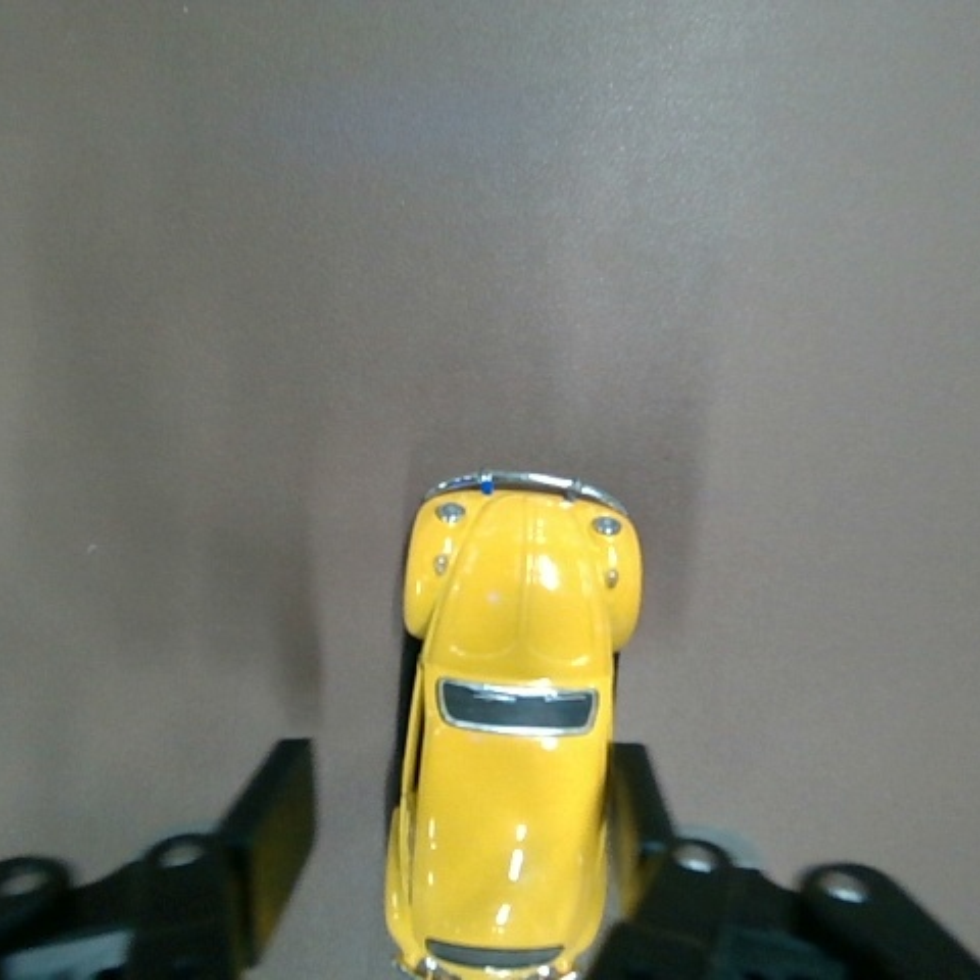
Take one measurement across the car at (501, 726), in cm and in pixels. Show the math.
Physical size ≈ 3.6 cm
Edges: (408, 720), (612, 735)
Size in the image = √((612 − 408)² + (735 − 720)²) = 205 px
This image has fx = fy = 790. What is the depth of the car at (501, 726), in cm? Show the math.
Distance = focal length × physical size / size in the image = 790 × 3.6 / 205 = 13.9 cm
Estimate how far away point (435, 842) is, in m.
0.136
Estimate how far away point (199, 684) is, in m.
0.168
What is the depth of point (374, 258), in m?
0.162
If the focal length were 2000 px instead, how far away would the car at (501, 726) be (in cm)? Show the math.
Distance = focal length × physical size / size in the image = 2000 × 3.6 / 205 = 35.1 cm
